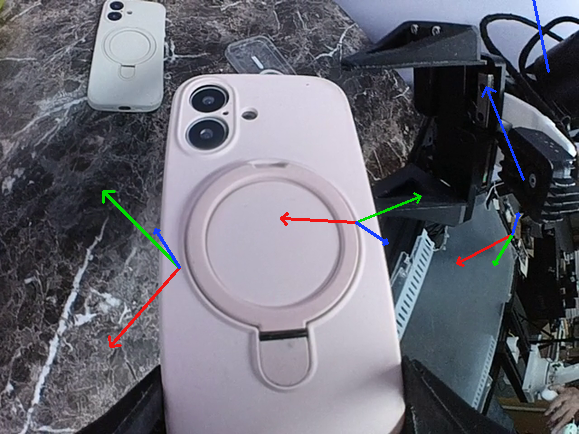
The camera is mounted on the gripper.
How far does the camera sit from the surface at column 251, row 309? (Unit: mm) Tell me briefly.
Close to 87mm.
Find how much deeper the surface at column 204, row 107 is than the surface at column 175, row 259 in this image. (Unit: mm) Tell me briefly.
Roughly 21mm.
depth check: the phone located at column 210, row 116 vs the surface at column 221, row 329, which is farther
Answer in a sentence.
The phone located at column 210, row 116 is the more distant one.
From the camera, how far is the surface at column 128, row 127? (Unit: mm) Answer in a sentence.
I'd say 258mm.
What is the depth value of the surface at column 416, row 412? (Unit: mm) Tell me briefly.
75mm or so.
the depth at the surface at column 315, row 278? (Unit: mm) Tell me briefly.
Roughly 93mm from the viewpoint.
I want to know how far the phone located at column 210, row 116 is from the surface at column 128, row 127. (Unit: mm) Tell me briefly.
Estimated: 193mm.
